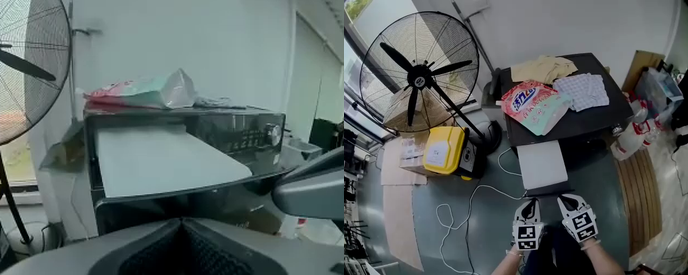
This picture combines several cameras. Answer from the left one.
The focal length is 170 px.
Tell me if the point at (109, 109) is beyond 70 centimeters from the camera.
nope

